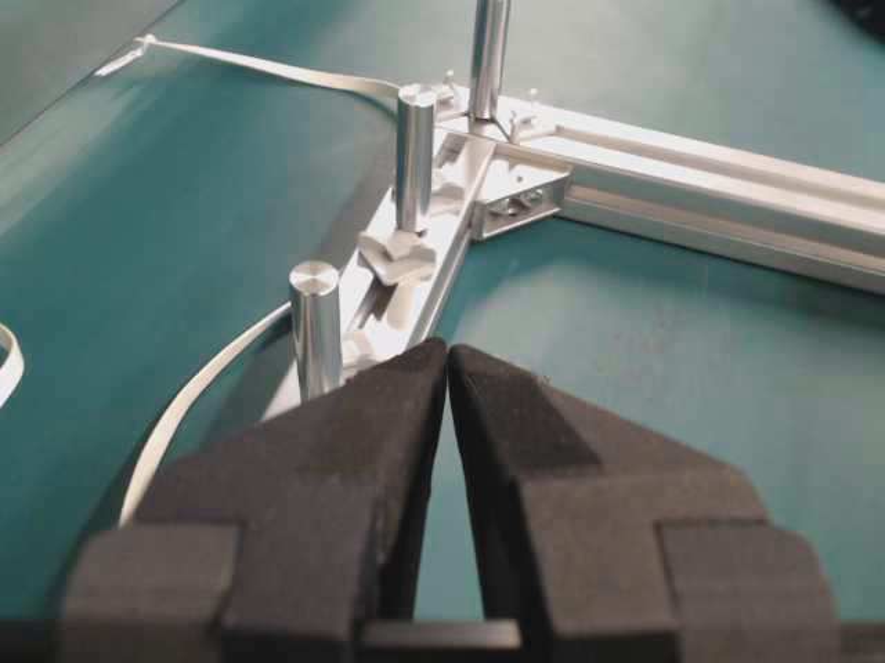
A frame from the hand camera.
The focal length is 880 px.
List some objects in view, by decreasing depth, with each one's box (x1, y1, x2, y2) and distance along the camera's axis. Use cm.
1. metal cylinder: [469, 0, 510, 120], 33.6 cm
2. white plastic clip: [357, 231, 437, 286], 28.7 cm
3. metal cylinder: [395, 84, 437, 232], 27.2 cm
4. white strap: [119, 302, 290, 526], 26.7 cm
5. metal cylinder: [289, 261, 343, 402], 21.8 cm

